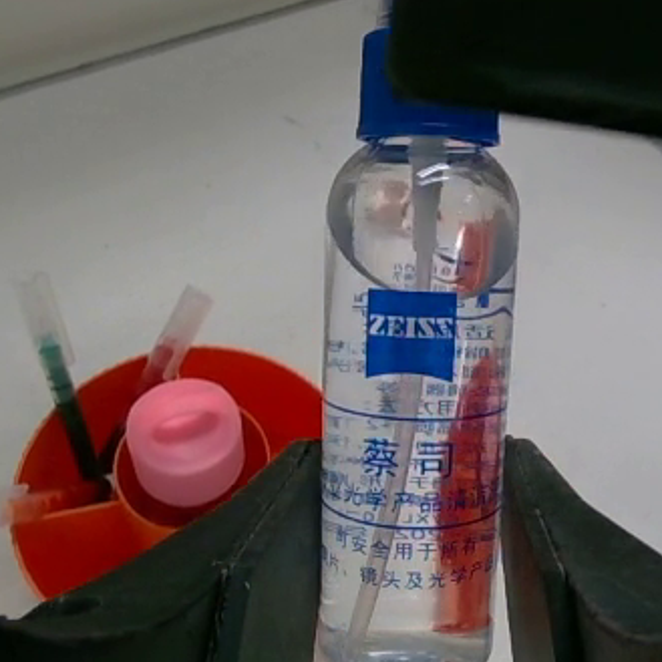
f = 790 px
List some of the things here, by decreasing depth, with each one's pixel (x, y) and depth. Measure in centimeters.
1. clear plastic tube: [192, 308]; 49.7 cm
2. clear plastic tube: [41, 314]; 47.2 cm
3. orange round container: [61, 552]; 33.3 cm
4. pink bottle: [184, 439]; 28.5 cm

